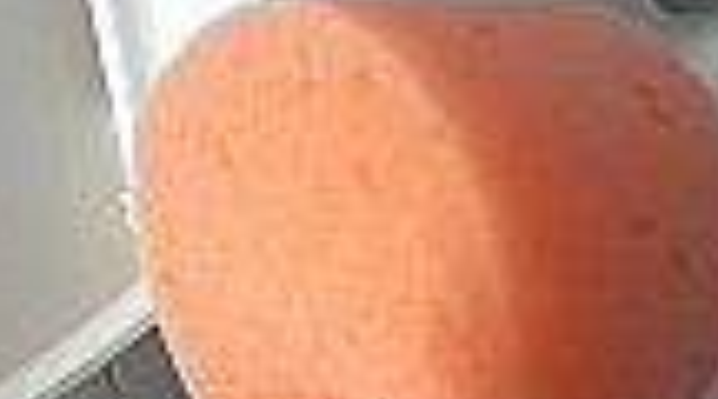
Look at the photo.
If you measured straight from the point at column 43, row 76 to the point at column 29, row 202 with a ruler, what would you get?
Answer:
Approx. 5.2 centimetres.
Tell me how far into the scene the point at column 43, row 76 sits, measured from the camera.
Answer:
Approx. 23.0 centimetres.
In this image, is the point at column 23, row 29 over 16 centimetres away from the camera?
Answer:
Yes.
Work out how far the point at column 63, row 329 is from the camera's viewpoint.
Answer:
Approx. 24.6 centimetres.
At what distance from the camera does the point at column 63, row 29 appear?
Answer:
Approx. 22.8 centimetres.
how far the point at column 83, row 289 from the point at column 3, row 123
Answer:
Approx. 7.6 centimetres.
